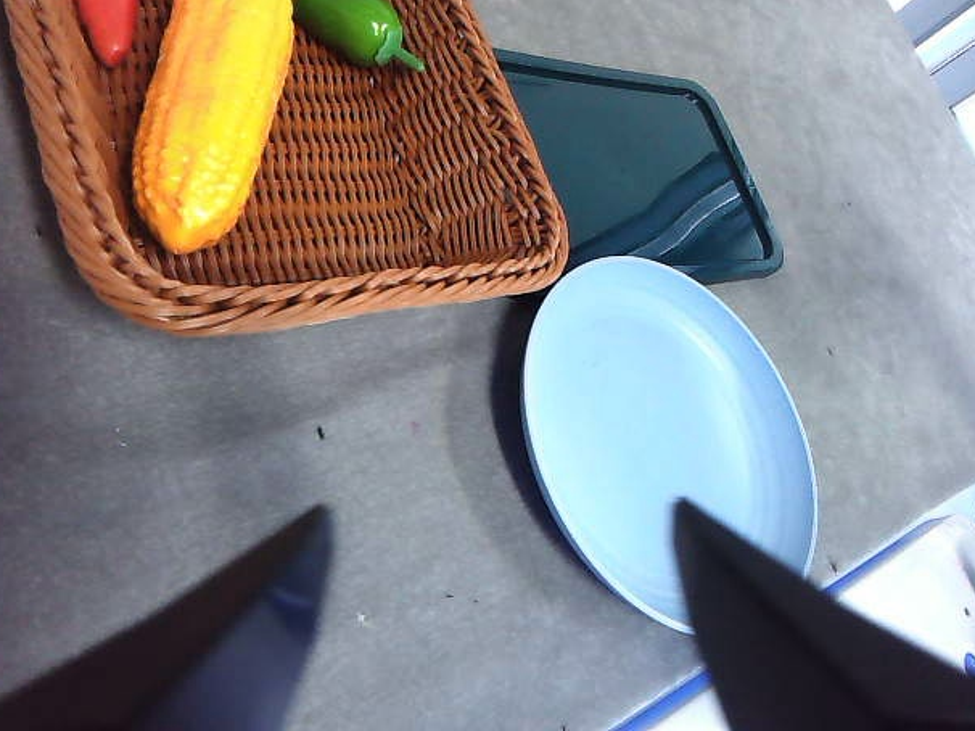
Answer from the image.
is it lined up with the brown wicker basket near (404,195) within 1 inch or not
No
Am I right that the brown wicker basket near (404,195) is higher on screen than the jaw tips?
Yes
